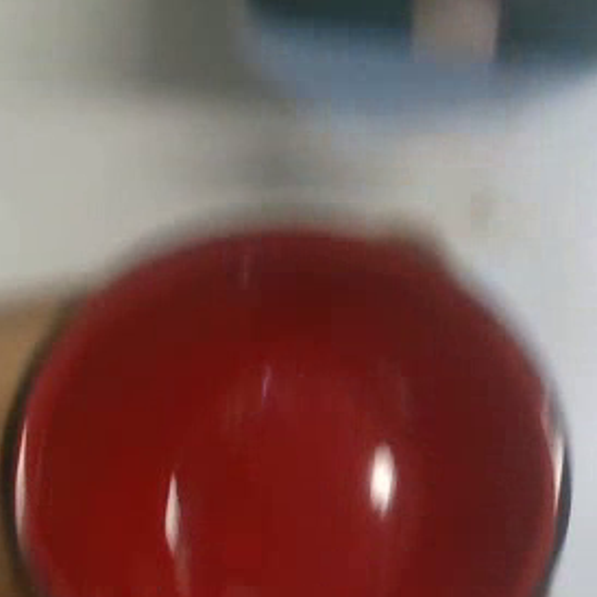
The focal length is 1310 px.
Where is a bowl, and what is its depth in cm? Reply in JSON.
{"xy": [282, 445], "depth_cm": 41.5}
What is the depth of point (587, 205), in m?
0.452
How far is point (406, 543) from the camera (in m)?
0.412
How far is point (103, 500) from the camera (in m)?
0.389
